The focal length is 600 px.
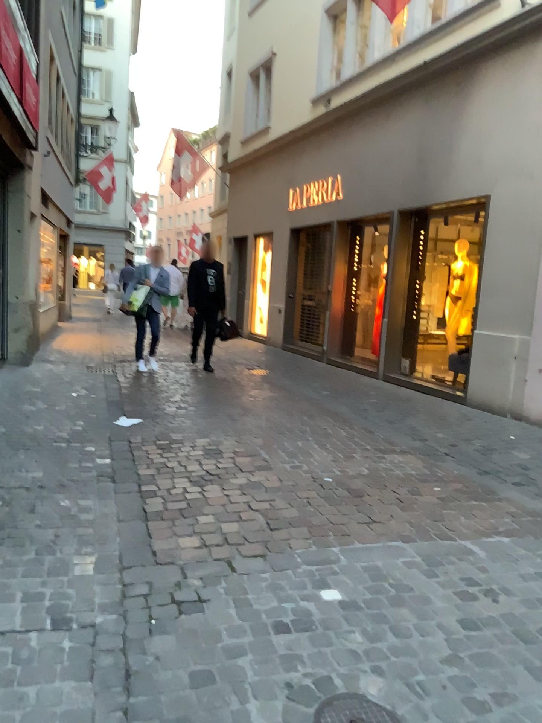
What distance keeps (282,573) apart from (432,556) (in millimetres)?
769

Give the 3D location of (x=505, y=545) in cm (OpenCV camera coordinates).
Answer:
(120, 98, 308)

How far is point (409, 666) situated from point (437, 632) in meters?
0.26

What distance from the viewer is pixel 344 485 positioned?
383 cm

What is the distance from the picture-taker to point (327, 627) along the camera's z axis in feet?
7.32

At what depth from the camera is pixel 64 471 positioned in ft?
12.7

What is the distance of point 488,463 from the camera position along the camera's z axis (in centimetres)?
456

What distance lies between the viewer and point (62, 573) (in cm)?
251

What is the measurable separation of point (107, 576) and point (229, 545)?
603 millimetres

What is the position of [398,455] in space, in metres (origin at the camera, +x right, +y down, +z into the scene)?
(0.99, 0.78, 4.64)

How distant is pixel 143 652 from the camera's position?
204 cm

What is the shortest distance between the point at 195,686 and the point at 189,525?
1.25 metres

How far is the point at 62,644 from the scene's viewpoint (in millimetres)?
2045

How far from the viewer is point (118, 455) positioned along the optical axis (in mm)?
4316

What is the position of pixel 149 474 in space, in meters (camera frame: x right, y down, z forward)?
(-0.78, 0.78, 3.91)

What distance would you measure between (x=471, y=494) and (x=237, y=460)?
5.21ft

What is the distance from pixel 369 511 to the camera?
341cm
